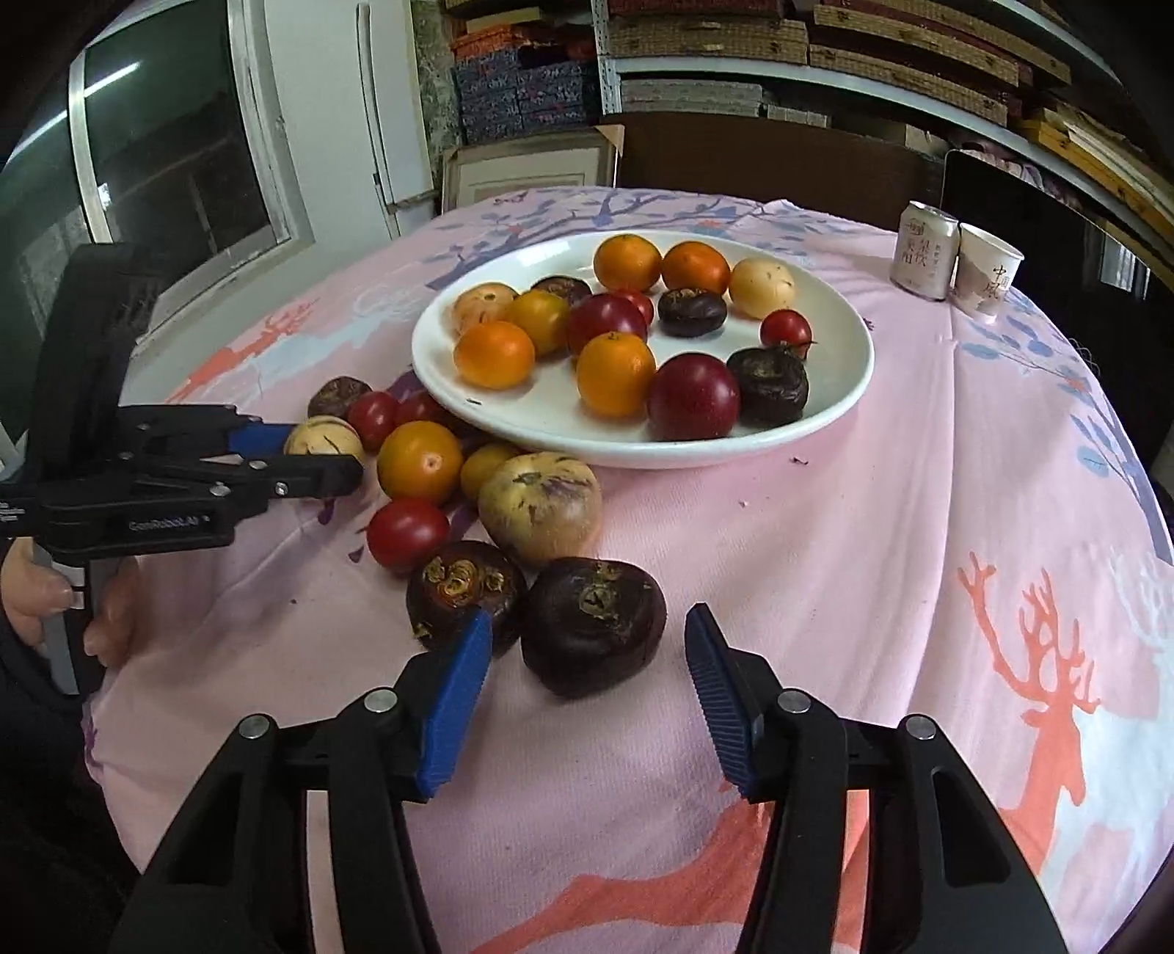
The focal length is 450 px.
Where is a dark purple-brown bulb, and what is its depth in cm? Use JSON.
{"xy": [594, 624], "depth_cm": 12.7}
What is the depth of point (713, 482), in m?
0.185
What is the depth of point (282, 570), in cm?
17.0
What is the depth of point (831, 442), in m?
0.193
